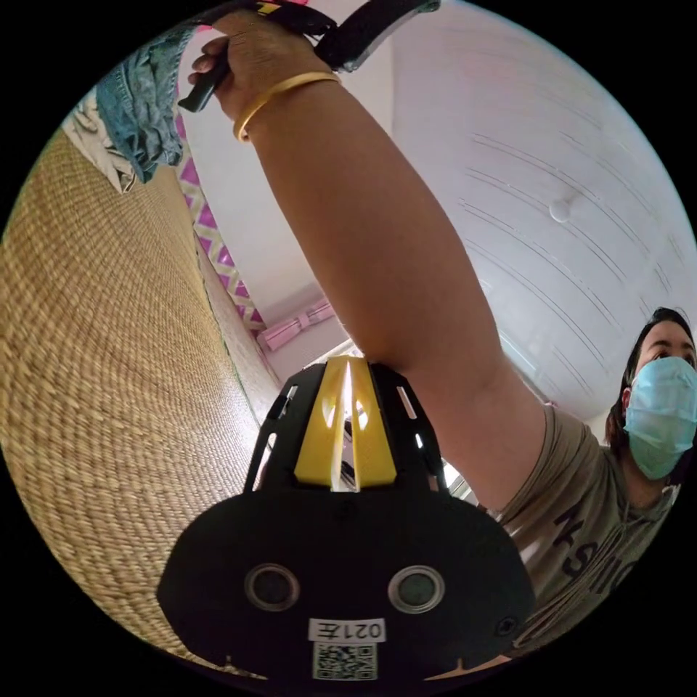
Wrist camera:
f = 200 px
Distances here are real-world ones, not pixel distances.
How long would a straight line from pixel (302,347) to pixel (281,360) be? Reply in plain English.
Roughly 1.2 ft.
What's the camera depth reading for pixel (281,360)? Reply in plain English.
Looks like 9.7 ft.
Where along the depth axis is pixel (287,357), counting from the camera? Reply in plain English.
9.8 ft or so.
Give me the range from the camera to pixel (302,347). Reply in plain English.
Maybe 10.1 ft.
